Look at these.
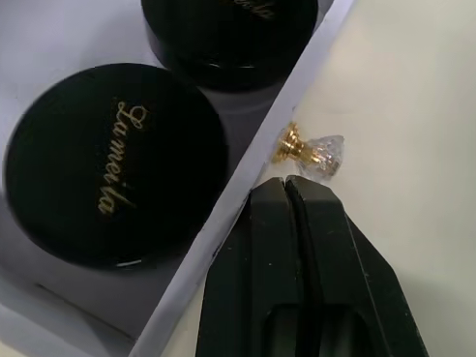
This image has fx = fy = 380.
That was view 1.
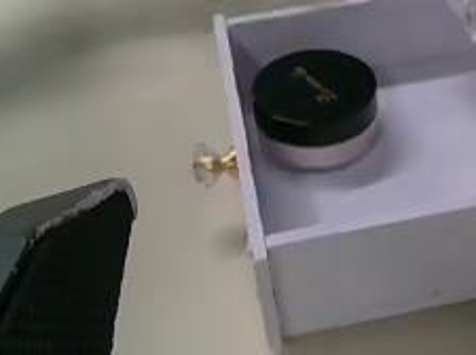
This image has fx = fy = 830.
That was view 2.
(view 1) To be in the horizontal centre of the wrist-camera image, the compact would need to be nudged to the right.
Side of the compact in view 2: right.
